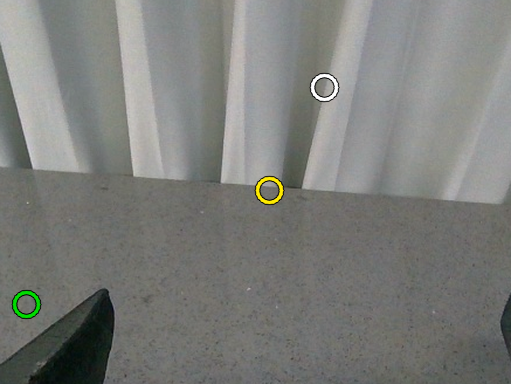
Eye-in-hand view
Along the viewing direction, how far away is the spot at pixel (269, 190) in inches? 26.8 in, roughly.
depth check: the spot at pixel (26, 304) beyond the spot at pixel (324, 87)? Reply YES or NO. NO
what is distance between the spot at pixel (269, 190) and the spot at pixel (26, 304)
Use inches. They're about 13.8 in apart.
